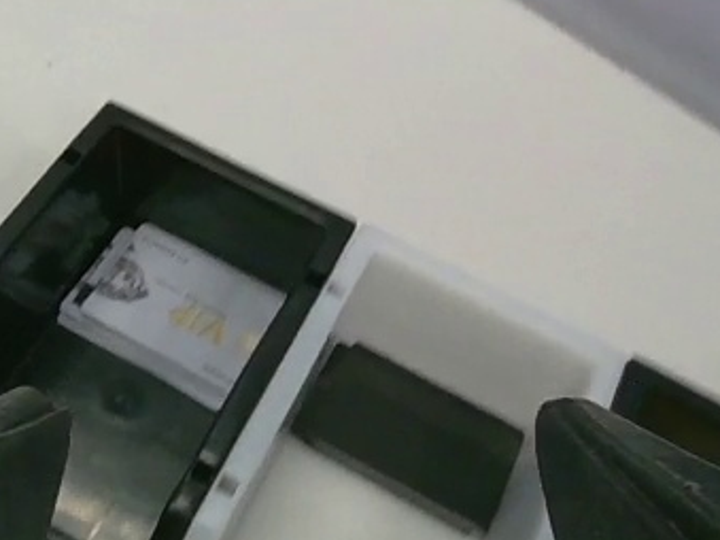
**Would pushing the silver credit card near 175,313 toward the gripper mean moving it leftward in the camera's view?
A: yes B: no**
B

**If the silver credit card near 175,313 is to end up where the dark card near 404,430 is now, must it go left or right in the camera view?
A: right B: left**
A

